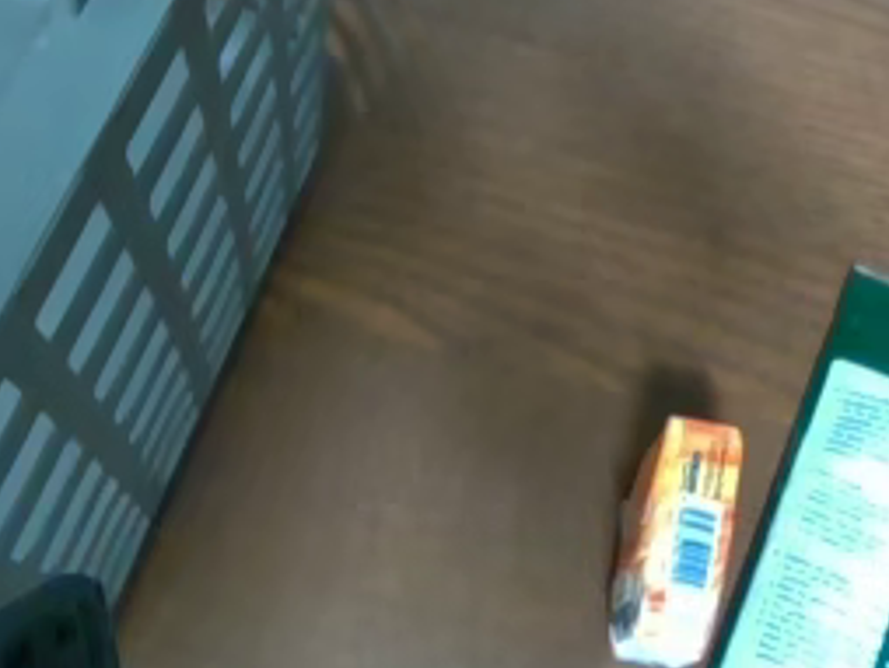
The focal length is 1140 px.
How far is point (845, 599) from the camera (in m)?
0.397
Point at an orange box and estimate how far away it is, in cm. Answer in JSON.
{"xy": [677, 519], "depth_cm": 36.3}
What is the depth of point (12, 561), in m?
0.234
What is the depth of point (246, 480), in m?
0.404
